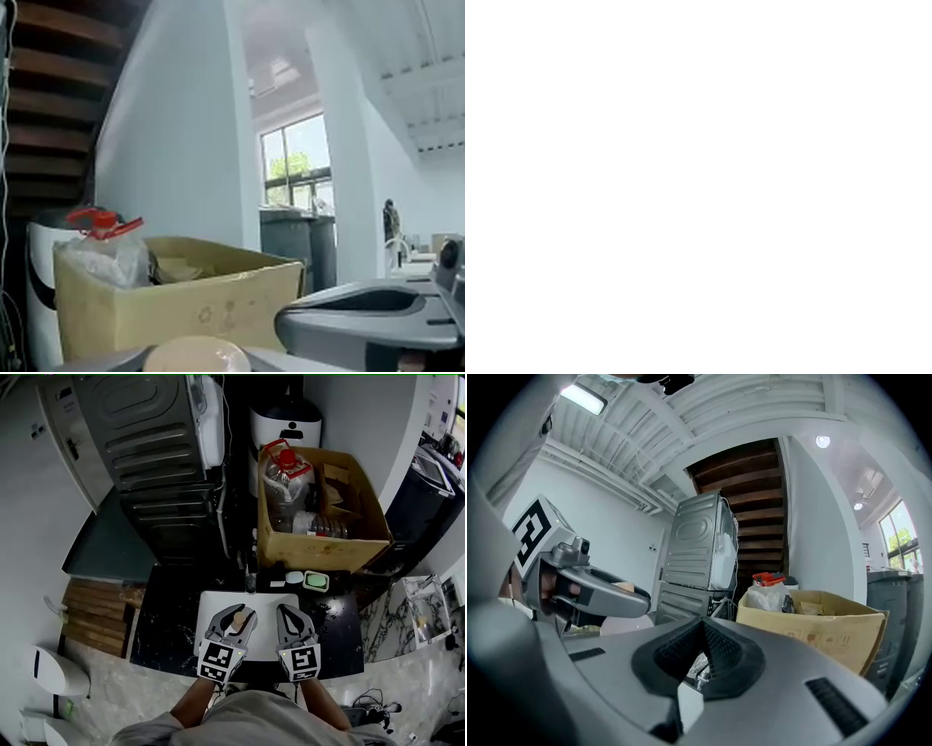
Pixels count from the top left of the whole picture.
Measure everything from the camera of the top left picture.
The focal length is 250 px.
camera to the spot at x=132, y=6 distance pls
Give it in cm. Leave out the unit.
127
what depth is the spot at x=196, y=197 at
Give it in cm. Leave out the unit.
106
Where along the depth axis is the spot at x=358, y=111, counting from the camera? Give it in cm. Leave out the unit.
145
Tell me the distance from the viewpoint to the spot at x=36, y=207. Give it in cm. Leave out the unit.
179
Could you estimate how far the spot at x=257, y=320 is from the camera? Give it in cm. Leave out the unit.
51
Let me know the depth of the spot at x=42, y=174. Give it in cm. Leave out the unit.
166
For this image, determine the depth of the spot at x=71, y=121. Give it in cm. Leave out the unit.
157
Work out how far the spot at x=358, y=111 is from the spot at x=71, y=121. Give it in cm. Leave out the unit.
188
